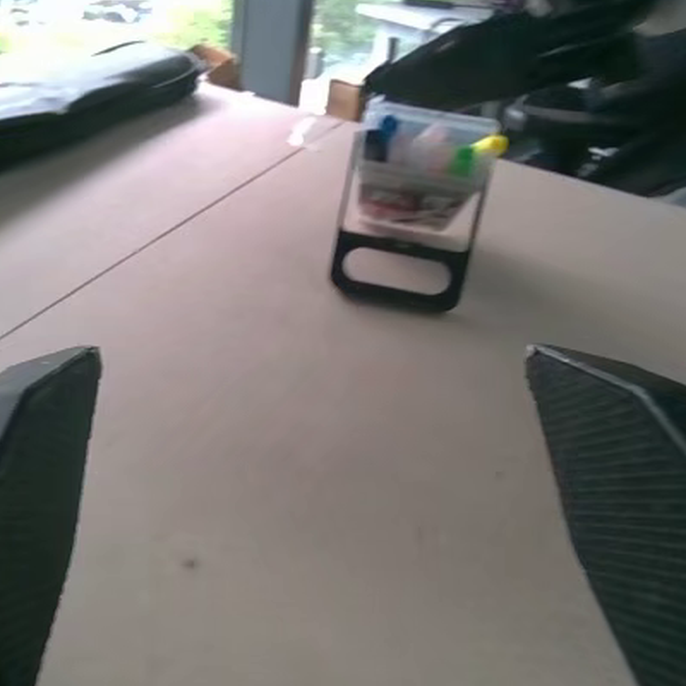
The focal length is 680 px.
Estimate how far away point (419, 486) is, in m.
0.276
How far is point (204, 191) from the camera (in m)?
0.493
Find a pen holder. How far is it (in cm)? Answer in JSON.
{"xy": [403, 213], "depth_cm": 37.1}
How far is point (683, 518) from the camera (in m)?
0.065
